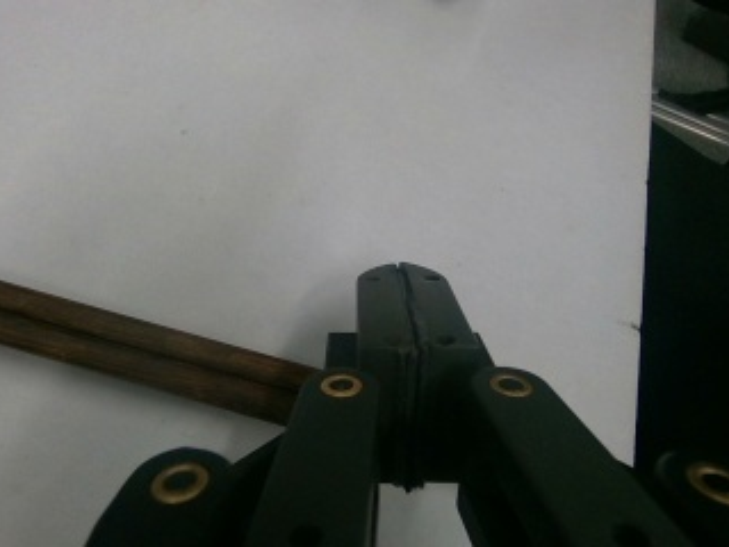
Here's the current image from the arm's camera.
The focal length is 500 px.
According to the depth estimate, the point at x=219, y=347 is 4 inches from the camera.
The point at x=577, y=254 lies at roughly 6 inches from the camera.
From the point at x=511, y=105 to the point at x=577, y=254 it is 2 inches.
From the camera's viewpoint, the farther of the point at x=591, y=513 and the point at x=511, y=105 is the point at x=511, y=105.
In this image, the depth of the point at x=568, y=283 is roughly 5 inches.
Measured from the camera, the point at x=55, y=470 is 4 inches away.
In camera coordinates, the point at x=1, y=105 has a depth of 5 inches.
